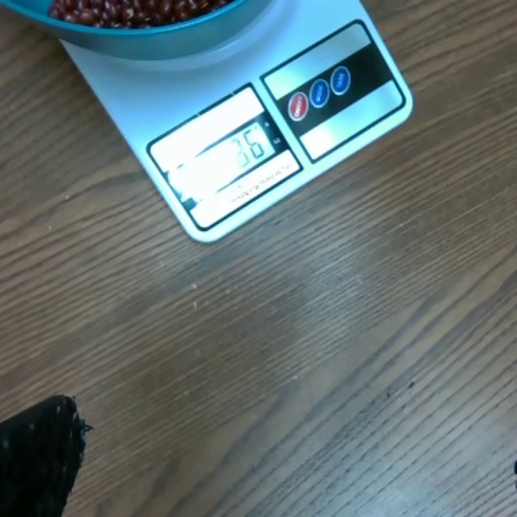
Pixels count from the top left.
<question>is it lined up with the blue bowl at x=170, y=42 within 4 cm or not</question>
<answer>no</answer>
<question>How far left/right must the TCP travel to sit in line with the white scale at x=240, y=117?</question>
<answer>3.8 cm to the left</answer>
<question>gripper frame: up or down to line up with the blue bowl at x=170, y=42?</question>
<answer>up</answer>
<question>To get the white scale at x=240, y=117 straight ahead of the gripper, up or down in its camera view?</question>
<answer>up</answer>
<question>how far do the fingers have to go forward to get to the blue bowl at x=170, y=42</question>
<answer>~15.1 cm</answer>
